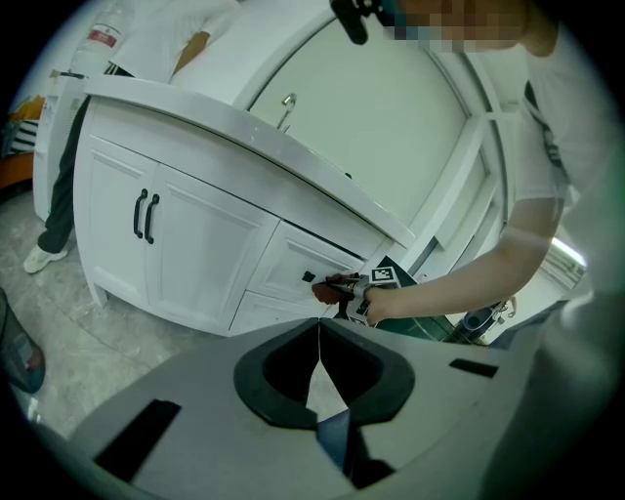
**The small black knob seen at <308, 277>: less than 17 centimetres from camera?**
no

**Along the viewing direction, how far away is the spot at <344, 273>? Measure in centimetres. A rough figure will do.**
Maybe 45 centimetres.

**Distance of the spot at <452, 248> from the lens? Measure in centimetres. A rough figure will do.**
The spot at <452, 248> sits about 160 centimetres away.

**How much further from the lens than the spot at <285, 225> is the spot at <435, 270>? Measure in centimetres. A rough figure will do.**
The gap is 139 centimetres.

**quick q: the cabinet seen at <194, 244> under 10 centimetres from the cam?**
no

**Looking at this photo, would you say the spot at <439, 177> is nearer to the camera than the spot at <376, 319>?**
no

